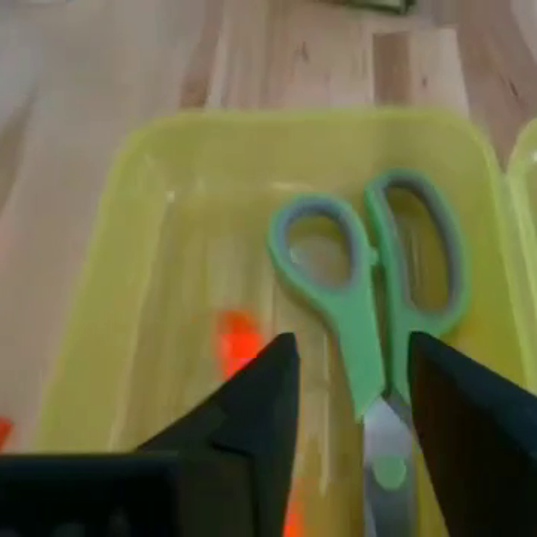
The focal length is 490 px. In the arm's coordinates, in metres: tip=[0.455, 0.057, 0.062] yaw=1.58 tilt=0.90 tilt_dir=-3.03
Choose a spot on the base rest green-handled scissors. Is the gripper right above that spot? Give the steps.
Base rest green-handled scissors: at (379, 385)
Going straight down, the gripper lands at: (369, 417)
Offset right in the picture: about 0.004 m
Offset up in the picture: about 0.010 m
Picture right, in the arm's axes = (cos(yaw), sin(yaw)) = (cos(1.58), sin(1.58)) = (-0.009, 1.000)
Picture up, in the arm's axes = (-sin(yaw), cos(yaw)) = (-1.000, -0.009)
Move = offset right * picture right + offset up * picture up = 0.004 * (-0.009, 1.000) + 0.010 * (-1.000, -0.009) = (-0.010, 0.004) m
Goal = tip + move = (0.455, 0.057) + (-0.010, 0.004) = (0.445, 0.061) m
Distance to move = sqrt((-0.010)^2 + 0.004^2) = 0.011 m
Lined up (within 0.02 m)? 0.011 < 0.02, so yes
